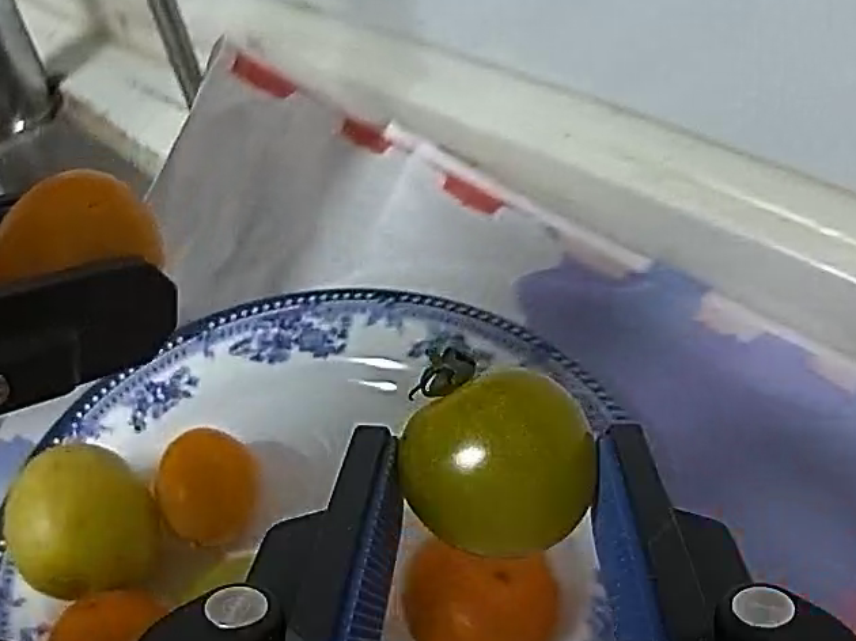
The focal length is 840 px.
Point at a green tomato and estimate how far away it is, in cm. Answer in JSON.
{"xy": [495, 463], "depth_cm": 11.1}
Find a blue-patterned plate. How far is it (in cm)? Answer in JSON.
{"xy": [291, 371], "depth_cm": 28.4}
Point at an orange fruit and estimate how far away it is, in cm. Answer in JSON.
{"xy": [72, 217], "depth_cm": 13.8}
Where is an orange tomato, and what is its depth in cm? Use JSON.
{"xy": [208, 475], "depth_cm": 23.3}
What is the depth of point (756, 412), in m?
0.255
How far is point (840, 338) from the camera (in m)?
0.257
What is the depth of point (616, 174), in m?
0.291
